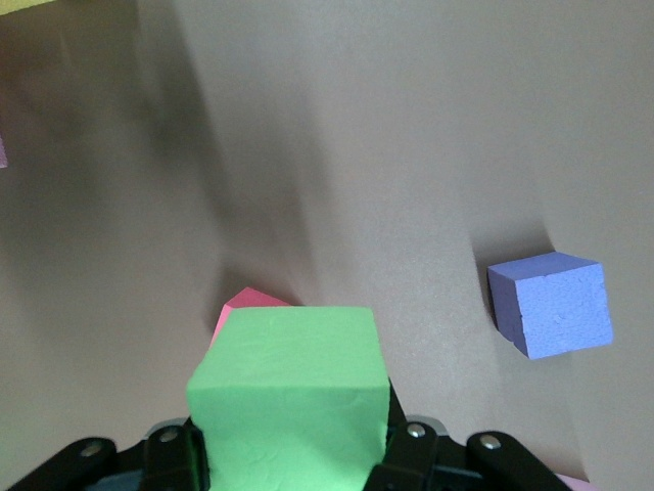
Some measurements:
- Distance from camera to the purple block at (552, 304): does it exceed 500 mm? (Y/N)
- N
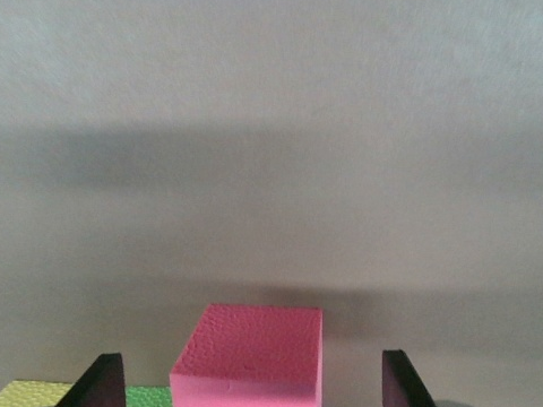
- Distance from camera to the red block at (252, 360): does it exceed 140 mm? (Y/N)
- Y
